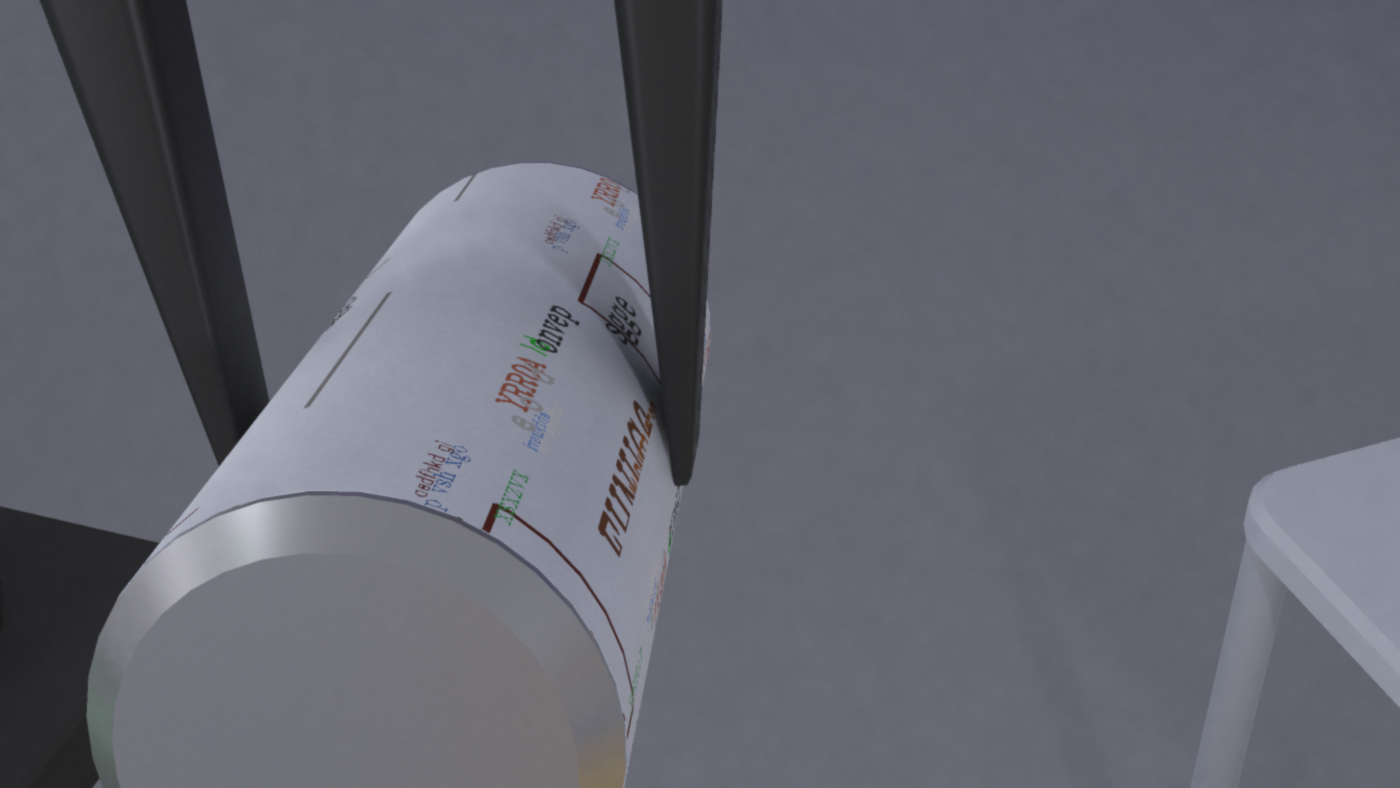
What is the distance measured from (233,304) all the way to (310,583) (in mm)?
73

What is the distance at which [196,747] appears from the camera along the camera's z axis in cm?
18.0

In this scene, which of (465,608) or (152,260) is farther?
(152,260)

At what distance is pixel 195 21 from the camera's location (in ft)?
8.621

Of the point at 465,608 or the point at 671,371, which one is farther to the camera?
the point at 671,371

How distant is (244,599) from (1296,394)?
1.869 metres

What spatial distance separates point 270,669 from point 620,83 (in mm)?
2341

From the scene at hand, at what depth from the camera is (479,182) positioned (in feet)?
0.932

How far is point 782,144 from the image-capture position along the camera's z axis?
2.345m

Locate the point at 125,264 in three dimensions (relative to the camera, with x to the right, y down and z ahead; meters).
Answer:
(-0.646, -0.146, 2.127)

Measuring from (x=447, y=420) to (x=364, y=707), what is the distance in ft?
0.103

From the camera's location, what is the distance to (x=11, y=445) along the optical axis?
1863 millimetres

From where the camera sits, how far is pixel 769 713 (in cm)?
157.2

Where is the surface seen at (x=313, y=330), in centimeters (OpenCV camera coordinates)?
(-41.3, -6.8, 202.2)

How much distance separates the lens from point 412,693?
0.177 metres

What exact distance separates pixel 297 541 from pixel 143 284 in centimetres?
201.2

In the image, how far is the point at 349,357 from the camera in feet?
0.700

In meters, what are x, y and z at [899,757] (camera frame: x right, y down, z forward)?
(0.162, 0.294, 1.533)

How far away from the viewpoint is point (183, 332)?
0.230 meters

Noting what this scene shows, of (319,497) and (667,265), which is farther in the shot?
(667,265)
